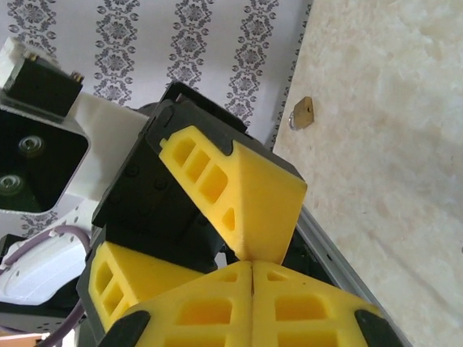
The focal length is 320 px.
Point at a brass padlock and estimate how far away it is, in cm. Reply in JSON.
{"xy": [301, 116], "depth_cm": 56.5}
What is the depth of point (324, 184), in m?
0.510
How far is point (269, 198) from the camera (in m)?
0.100
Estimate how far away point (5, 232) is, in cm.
69.3
